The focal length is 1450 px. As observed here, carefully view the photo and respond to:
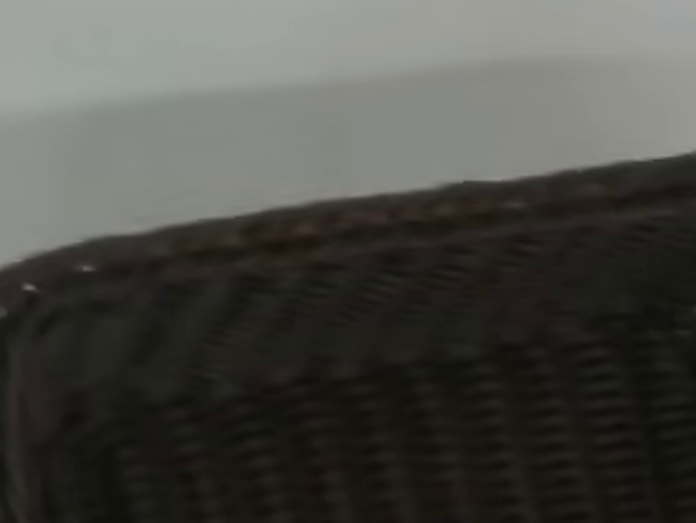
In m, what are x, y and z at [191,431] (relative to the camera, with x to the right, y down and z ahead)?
(-0.048, 0.052, 0.440)

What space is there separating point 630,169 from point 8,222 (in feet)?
0.625

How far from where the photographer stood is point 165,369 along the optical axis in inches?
16.96

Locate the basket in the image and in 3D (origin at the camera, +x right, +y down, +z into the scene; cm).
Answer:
(388, 438), at (1.3, 5.6, 46.2)

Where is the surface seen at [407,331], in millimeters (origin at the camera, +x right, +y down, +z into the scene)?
(18, 22, 453)

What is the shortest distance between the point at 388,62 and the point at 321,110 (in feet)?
0.108

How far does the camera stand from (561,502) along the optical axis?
0.478m

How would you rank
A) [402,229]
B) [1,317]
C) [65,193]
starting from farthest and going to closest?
[65,193] > [402,229] > [1,317]

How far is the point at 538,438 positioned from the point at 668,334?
0.062 meters

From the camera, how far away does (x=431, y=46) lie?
1.744 feet

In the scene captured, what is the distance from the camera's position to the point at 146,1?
0.496m

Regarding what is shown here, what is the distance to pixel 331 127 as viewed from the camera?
508 mm

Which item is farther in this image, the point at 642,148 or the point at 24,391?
the point at 642,148

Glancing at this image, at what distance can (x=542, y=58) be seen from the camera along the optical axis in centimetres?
54.7

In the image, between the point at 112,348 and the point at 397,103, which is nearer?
the point at 112,348

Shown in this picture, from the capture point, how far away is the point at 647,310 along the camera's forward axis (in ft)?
1.645

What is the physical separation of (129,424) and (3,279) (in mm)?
105

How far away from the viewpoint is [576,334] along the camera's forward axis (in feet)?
1.624
